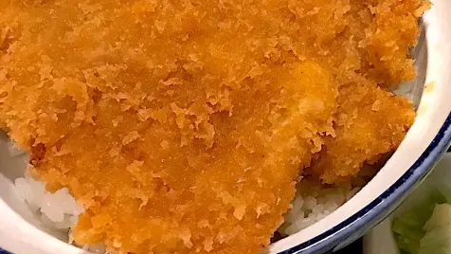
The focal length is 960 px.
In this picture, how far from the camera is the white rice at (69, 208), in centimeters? Approximately 26 centimeters.
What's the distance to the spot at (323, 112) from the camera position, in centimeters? 26 centimeters from the camera.
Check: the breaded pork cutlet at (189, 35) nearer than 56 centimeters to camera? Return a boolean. True
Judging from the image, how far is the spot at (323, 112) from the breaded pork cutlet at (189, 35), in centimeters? Roughly 4 centimeters.
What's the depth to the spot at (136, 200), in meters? The camera is 0.25 meters from the spot at (136, 200).
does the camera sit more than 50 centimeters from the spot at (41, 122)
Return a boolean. False
